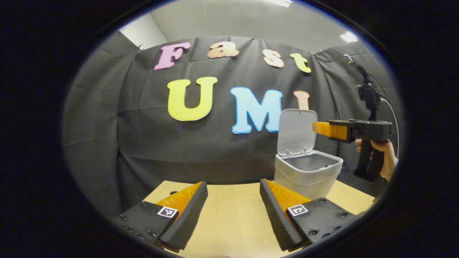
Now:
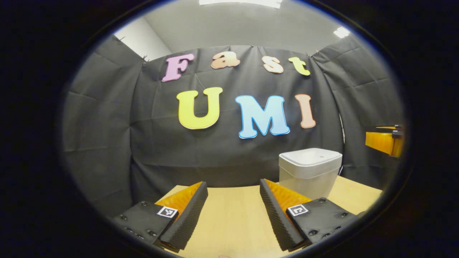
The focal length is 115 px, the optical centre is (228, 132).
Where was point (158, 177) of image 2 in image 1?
[145, 172]
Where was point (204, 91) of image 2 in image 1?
[197, 80]
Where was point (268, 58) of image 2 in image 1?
[268, 51]
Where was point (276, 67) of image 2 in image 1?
[277, 61]
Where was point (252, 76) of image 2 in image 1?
[251, 68]
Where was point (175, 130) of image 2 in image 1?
[164, 122]
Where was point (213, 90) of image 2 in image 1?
[207, 79]
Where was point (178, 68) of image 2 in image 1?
[172, 57]
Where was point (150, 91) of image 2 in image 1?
[141, 80]
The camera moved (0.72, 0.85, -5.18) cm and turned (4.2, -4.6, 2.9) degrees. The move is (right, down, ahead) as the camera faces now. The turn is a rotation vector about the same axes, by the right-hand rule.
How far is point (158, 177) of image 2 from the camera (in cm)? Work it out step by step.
Match in image 1: (145, 172)
Lens distortion: too large to triangulate
Depth ≈ 68.0 cm
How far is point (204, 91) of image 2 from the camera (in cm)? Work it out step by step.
Match in image 1: (197, 80)
Lens distortion: too large to triangulate
Depth ≈ 71.3 cm
